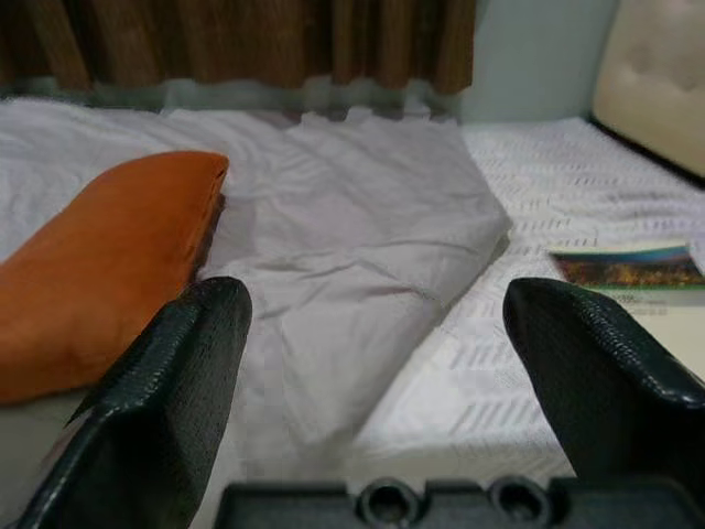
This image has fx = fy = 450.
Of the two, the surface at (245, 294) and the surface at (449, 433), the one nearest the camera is the surface at (245, 294).
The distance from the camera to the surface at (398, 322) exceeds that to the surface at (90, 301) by 11 cm.
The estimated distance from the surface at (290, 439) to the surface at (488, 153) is 83 cm.
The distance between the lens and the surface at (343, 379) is 43 cm.
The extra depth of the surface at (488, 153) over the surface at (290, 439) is 62 cm.
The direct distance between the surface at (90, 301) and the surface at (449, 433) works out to 35 cm.
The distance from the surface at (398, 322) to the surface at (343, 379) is 9 cm.
